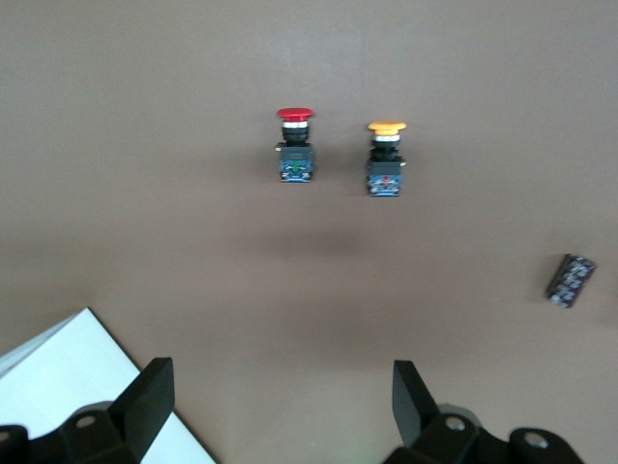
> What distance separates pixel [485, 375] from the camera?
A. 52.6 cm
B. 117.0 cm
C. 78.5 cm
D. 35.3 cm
A.
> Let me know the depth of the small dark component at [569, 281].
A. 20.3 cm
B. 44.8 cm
B.
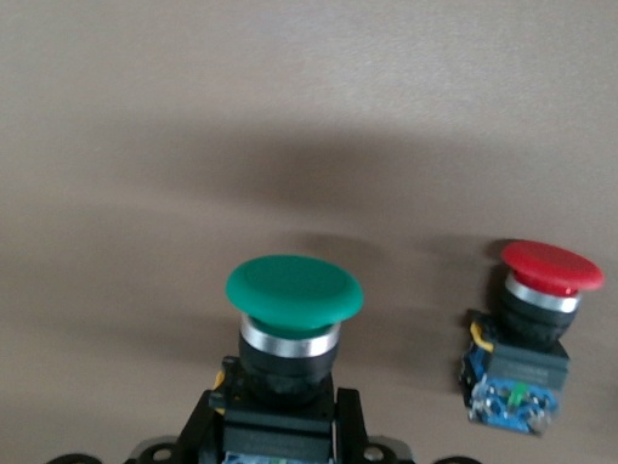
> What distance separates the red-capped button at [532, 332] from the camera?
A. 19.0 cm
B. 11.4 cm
A.
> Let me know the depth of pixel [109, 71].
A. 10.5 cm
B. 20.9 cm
B.
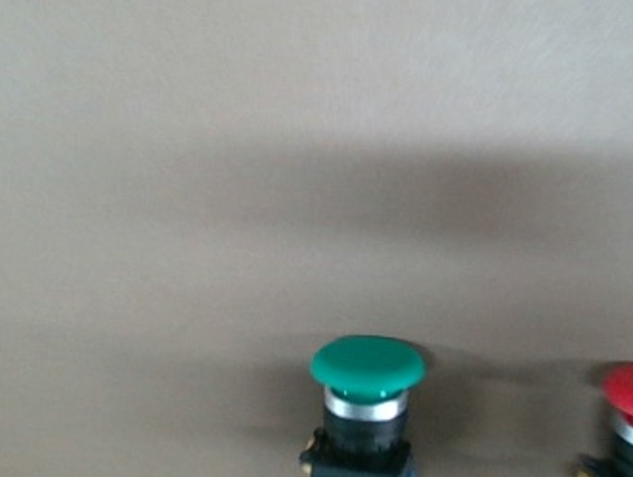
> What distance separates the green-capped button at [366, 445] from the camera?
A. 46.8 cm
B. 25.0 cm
B.
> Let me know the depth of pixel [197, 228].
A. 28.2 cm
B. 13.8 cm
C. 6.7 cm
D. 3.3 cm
A.
